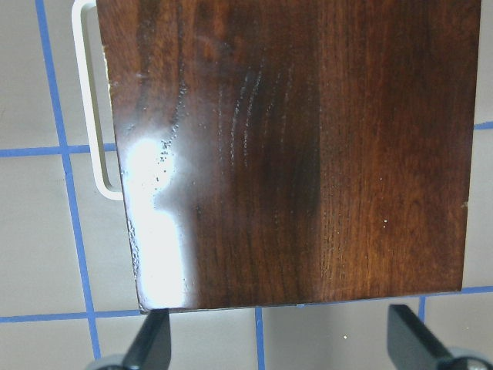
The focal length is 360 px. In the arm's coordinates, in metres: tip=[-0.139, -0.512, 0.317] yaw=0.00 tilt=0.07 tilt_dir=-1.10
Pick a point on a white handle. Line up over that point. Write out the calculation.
White handle: pixel (100, 169)
Where the gripper would land: (261, 235)
Offset right in the picture ≈ -0.145 m
Offset up in the picture ≈ 0.046 m
Picture right, in the arm's axes = (cos(yaw), sin(yaw)) = (cos(0.00), sin(0.00)) = (1.000, 0.000)
Picture up, in the arm's axes = (-sin(yaw), cos(yaw)) = (0.000, 1.000)
Move = offset right × picture right + offset up × picture up = -0.145 × (1.000, 0.000) + 0.046 × (0.000, 1.000) = (-0.145, 0.046) m
Target = tip + move = (-0.139, -0.512) + (-0.145, 0.046) = (-0.284, -0.466) m
Length of the move = √((-0.145)² + 0.046²) = 0.152 m
Already lined up (within 0.02 m)? 0.152 ≥ 0.02, so no
